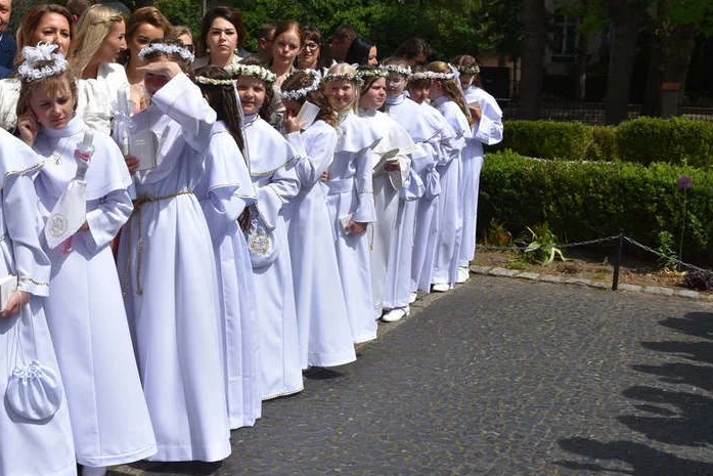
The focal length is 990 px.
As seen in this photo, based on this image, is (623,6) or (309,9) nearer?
(623,6)

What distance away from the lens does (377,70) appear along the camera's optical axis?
7.27 meters

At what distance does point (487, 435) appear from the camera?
5471 millimetres

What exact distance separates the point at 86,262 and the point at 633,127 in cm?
1172

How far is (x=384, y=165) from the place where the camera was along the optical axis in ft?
24.9

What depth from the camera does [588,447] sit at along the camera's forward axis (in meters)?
5.36

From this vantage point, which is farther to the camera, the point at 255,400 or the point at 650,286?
the point at 650,286

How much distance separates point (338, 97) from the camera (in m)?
6.55

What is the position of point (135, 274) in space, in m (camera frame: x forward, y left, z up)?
(4.82, 1.08, -0.18)

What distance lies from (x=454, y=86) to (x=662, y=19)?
1485cm

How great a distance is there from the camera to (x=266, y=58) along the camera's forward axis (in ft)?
22.1

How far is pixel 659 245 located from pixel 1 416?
315 inches

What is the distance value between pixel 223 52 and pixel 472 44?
34506 mm

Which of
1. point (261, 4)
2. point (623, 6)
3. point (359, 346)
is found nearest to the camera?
point (359, 346)

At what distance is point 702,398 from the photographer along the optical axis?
250 inches

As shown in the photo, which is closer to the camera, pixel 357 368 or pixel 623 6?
pixel 357 368

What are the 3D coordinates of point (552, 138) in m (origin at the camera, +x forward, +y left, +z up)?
(16.84, -3.26, 1.66)

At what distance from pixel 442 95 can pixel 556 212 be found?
250 centimetres

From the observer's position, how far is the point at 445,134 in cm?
858

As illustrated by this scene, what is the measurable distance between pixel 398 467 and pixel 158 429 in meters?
1.20

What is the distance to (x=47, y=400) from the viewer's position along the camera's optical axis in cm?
408

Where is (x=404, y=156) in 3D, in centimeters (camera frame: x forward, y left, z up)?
(770, -37, 63)

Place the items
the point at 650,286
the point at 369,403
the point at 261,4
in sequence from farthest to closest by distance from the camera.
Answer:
the point at 261,4, the point at 650,286, the point at 369,403
